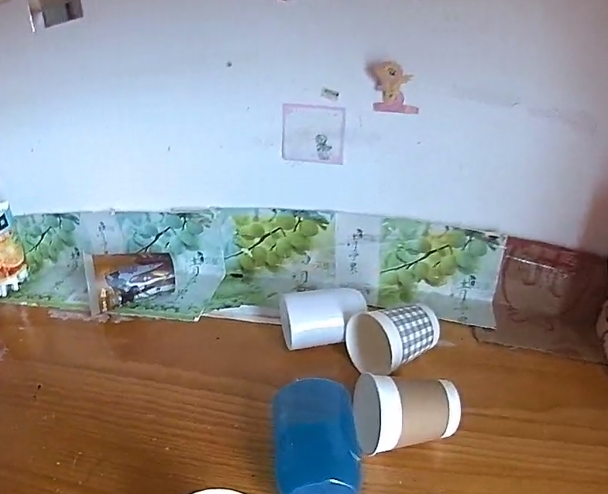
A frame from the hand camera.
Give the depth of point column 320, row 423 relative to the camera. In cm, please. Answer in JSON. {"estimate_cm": 36.1}
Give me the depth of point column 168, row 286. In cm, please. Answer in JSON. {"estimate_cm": 60.0}
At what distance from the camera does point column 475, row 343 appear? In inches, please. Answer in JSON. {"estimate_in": 21.2}
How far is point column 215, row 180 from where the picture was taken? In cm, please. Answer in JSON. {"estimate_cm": 60.2}
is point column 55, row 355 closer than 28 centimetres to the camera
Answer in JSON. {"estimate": false}
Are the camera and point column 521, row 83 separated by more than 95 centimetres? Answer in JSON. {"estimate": false}
